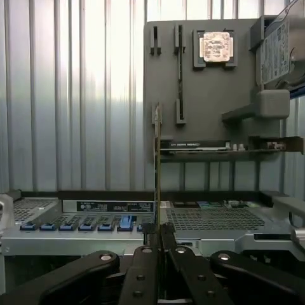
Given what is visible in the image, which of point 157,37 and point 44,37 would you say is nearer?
point 157,37

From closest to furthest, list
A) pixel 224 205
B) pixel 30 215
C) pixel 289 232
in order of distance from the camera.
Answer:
pixel 289 232
pixel 30 215
pixel 224 205

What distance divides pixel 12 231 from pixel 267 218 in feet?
0.95

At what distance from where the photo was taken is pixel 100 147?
0.39 meters

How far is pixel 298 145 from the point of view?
0.28 m

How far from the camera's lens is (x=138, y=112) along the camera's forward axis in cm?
39.3

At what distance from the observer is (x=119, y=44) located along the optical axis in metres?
0.39

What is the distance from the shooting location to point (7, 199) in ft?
0.89

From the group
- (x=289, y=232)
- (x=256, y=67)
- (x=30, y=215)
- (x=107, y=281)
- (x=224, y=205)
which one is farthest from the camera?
(x=256, y=67)

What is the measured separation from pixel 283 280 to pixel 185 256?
0.119 feet

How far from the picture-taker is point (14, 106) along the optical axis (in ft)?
1.28

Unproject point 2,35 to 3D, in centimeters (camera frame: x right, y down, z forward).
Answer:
(-23.8, -18.5, 38.7)

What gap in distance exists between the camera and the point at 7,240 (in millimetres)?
233

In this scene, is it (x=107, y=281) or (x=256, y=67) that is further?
(x=256, y=67)

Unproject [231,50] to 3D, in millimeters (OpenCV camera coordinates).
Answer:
(115, -150, 371)

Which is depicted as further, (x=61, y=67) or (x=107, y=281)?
(x=61, y=67)

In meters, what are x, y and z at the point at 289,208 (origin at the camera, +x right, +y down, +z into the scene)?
(0.166, 0.068, 0.305)

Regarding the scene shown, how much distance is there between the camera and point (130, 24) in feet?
1.28

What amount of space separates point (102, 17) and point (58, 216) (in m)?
0.31

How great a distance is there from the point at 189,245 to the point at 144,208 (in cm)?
15.7

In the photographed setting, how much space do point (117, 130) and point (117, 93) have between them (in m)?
0.06

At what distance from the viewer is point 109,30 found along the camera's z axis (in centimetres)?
38.9

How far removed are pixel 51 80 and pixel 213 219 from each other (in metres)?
0.32
